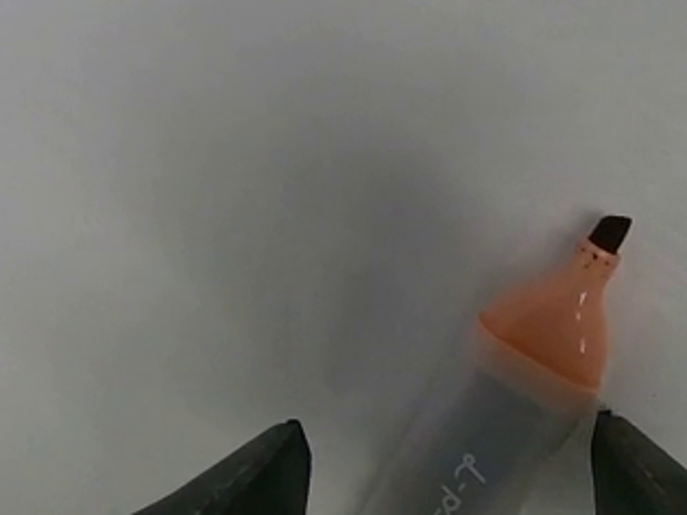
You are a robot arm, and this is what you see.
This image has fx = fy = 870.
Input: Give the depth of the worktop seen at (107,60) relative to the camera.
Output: It's 6.3 inches away.
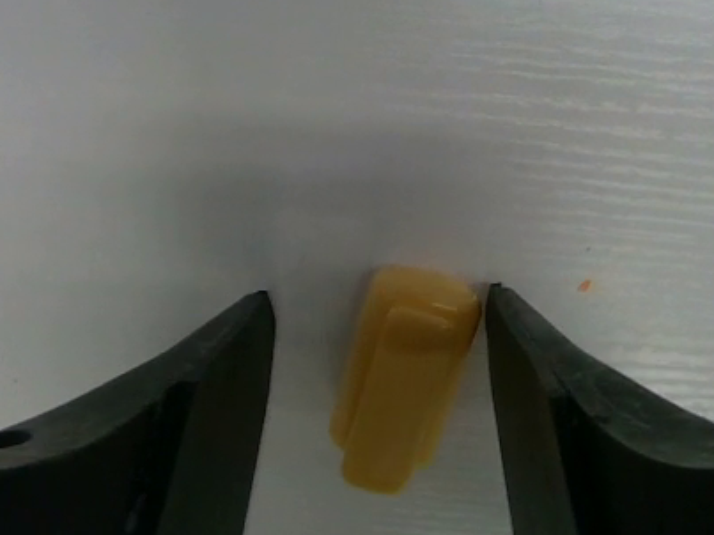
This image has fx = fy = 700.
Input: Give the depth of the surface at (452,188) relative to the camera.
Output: It's 5.7 inches away.
